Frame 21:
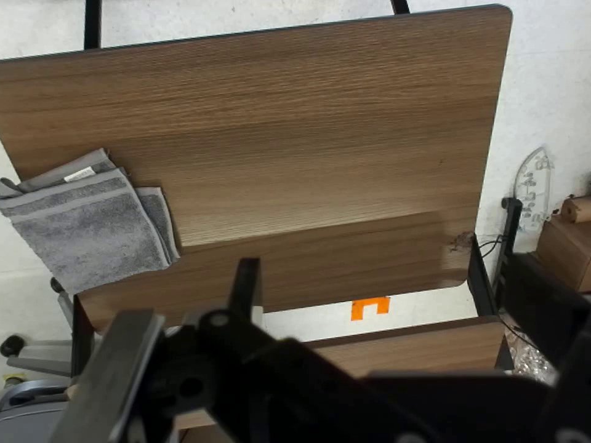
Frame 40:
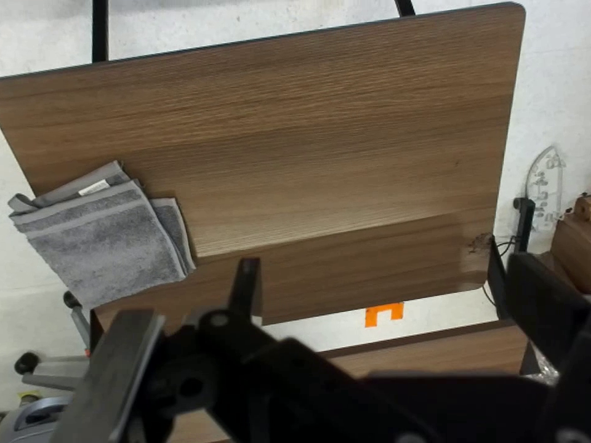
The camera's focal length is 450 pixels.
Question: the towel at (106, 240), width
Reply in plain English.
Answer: The true width of the towel at (106, 240) is 18.3 cm.

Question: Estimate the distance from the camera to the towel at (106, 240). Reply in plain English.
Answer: In this image, the depth of the towel at (106, 240) is roughly 57.9 cm.

